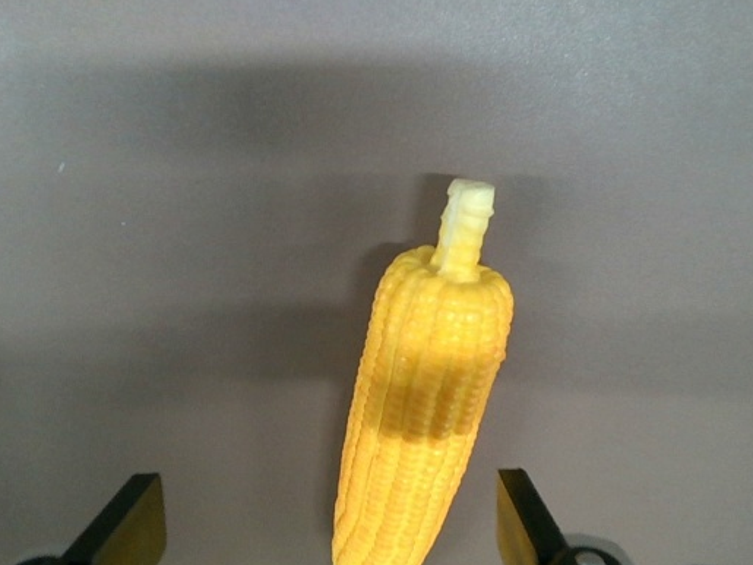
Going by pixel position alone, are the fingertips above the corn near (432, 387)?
no
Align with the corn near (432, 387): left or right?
right
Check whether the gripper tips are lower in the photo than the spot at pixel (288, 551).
no
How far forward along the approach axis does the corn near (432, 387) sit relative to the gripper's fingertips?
24 millimetres
